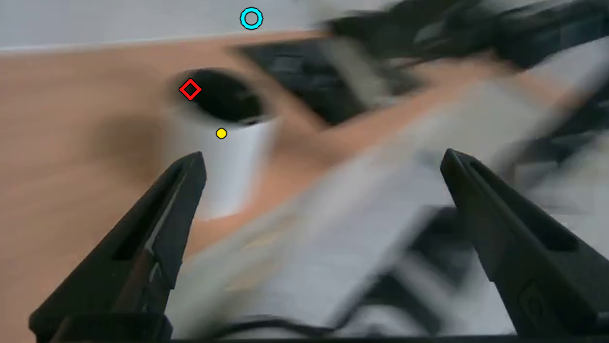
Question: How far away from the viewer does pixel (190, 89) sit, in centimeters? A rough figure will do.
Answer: approximately 43 centimetres

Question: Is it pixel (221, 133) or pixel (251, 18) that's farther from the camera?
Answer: pixel (251, 18)

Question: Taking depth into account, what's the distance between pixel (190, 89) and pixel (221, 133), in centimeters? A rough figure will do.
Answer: approximately 8 centimetres

